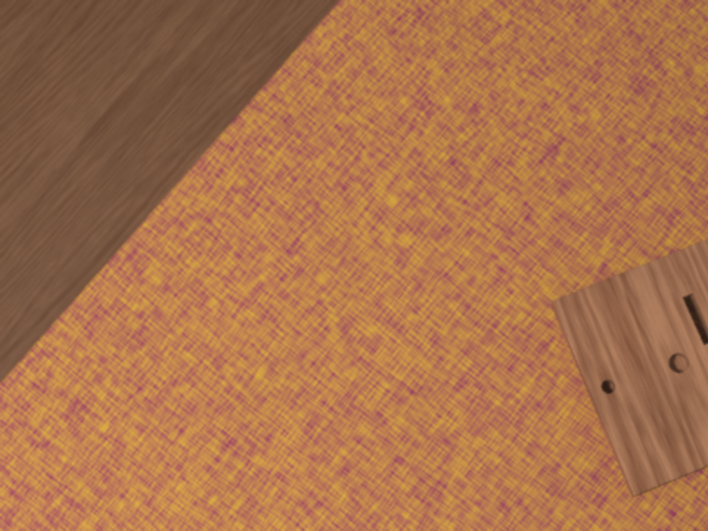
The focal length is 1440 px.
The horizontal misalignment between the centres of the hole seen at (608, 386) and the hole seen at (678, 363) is 4.7cm.
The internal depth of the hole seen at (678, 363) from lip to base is 0.9cm.
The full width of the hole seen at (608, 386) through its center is 0.9cm.
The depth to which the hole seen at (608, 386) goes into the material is 1.2cm.
